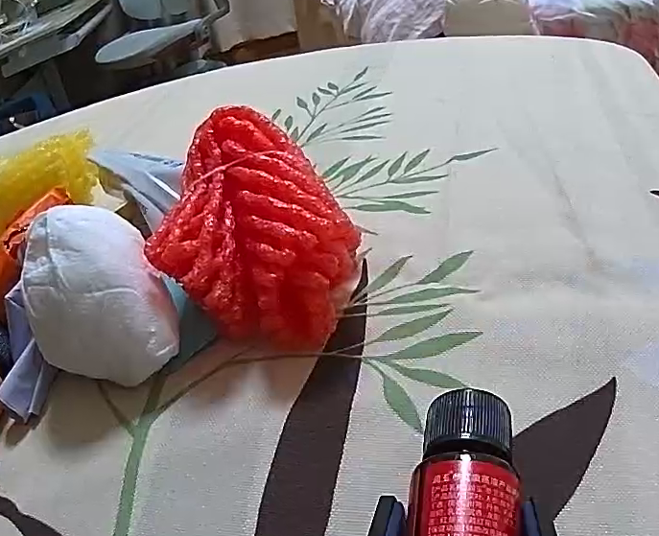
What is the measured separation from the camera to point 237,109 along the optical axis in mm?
181

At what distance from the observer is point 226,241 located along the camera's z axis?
16.5cm

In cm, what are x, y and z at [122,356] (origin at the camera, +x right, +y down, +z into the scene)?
(-5.9, 2.2, 16.0)

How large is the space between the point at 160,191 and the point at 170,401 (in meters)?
0.092

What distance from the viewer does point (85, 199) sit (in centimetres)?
25.1

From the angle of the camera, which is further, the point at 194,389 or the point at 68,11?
the point at 68,11

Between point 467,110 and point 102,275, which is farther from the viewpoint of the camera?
point 467,110

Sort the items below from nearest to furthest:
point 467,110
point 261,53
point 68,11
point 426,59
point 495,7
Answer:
point 467,110
point 426,59
point 495,7
point 68,11
point 261,53

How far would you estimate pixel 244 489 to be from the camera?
136 mm

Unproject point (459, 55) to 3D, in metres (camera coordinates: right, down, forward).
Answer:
(0.077, -0.139, 0.358)

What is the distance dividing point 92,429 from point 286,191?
8.9 cm

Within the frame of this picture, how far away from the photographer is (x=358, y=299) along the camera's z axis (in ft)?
0.599

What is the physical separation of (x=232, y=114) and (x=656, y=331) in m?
0.143

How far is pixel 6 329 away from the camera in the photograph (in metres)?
0.189

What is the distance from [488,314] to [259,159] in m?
0.080

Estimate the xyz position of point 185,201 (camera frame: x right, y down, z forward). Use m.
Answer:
(-0.043, -0.020, 0.172)

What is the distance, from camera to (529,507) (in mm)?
100

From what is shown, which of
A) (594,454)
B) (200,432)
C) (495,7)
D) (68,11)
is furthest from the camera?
(68,11)

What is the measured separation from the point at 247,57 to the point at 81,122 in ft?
8.220

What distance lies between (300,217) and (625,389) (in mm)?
96

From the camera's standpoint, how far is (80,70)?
2548mm

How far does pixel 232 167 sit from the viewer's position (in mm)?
172

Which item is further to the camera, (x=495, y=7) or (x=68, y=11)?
(x=68, y=11)
